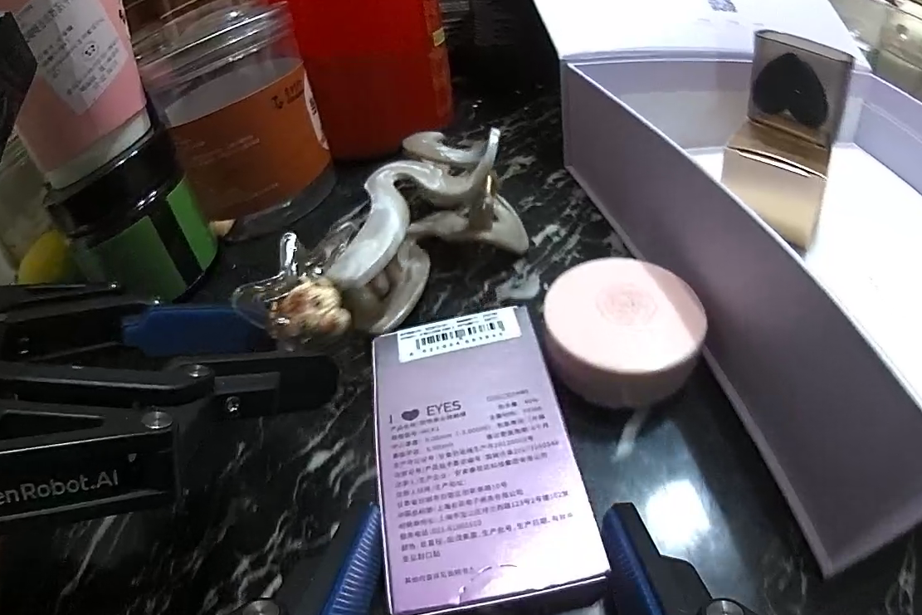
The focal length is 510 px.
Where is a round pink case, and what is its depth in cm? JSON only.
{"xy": [625, 329], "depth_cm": 14.2}
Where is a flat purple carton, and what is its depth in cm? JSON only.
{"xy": [479, 459], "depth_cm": 12.6}
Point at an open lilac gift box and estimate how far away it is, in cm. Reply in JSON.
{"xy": [876, 409], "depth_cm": 8.5}
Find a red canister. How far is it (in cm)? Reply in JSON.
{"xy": [359, 34], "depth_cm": 21.8}
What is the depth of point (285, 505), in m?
0.141
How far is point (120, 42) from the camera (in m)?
0.139
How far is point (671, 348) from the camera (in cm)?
13.7
